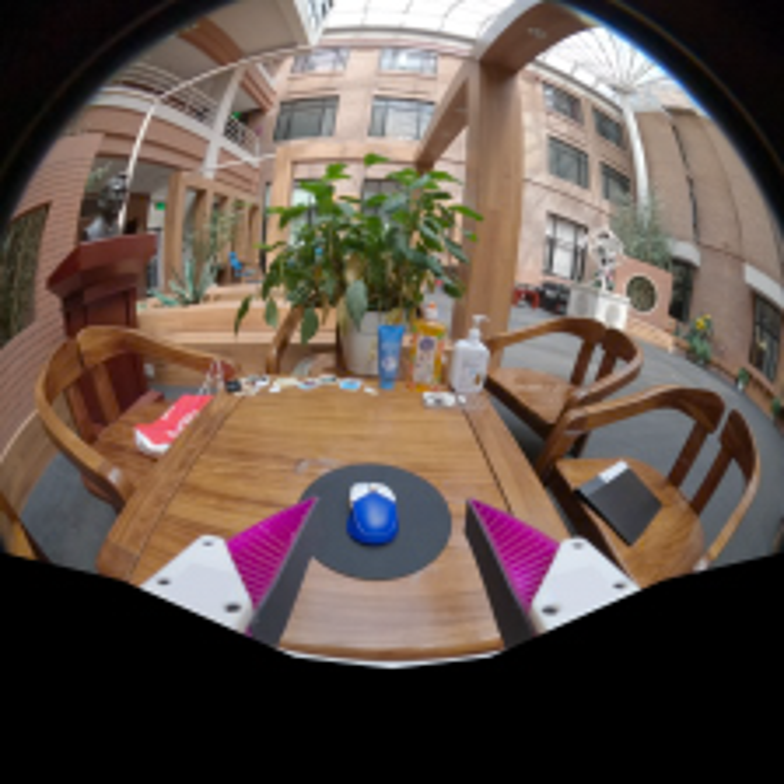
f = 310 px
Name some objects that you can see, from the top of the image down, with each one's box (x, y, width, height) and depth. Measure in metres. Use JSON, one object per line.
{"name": "yellow bottle", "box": [410, 301, 38, 91], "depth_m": 0.703}
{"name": "wooden chair", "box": [266, 308, 77, 70], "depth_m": 1.455}
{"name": "white pump bottle", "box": [448, 315, 42, 81], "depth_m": 0.749}
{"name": "wooden chair", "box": [486, 318, 158, 120], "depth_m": 1.156}
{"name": "blue tube", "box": [378, 326, 28, 62], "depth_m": 0.723}
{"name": "red paper bag", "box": [133, 396, 81, 62], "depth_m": 0.631}
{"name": "black notebook", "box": [578, 462, 84, 84], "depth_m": 0.617}
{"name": "round black mouse pad", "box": [301, 466, 151, 115], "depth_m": 0.406}
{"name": "blue computer mouse", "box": [346, 483, 53, 63], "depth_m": 0.349}

